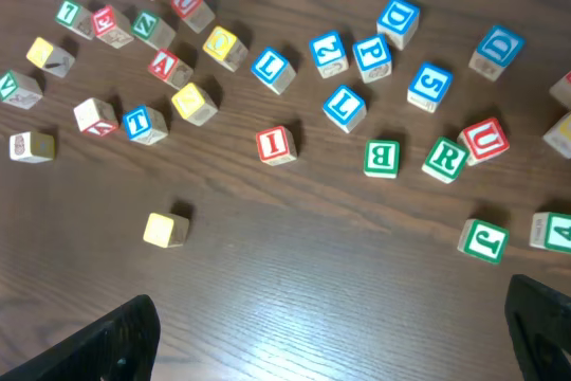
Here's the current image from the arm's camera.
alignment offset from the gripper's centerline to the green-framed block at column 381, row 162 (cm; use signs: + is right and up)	(+5.4, -3.7)
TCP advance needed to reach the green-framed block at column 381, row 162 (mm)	223
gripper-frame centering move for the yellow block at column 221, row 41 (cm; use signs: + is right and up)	(-10.6, +6.3)
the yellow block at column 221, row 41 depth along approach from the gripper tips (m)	0.319
